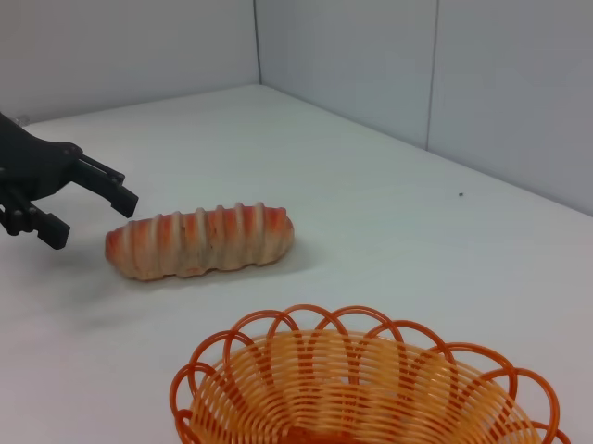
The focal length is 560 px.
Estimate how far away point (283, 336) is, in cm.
31.6
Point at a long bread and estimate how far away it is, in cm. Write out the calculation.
Position in the image: (199, 240)
Endpoints: (105, 256), (293, 228)
Apparent size = √((293 - 105)² + (256 - 228)²) = 190 px
True size ≈ 14.4 cm
Depth = focal length × true size / apparent size = 560 × 14.4 / 190 = 42.4 cm
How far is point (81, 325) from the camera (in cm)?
38.6
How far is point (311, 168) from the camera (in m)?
0.622
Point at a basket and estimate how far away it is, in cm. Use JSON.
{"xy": [310, 375], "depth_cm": 30.6}
